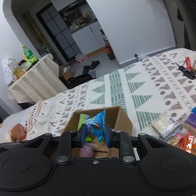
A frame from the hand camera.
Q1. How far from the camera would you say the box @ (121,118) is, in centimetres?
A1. 23.6

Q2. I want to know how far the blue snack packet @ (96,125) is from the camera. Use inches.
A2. 5.5

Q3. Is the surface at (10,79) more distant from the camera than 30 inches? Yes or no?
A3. yes

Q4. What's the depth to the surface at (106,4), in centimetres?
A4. 99.9

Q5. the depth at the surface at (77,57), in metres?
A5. 2.504

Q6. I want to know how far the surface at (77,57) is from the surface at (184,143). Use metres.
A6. 2.645

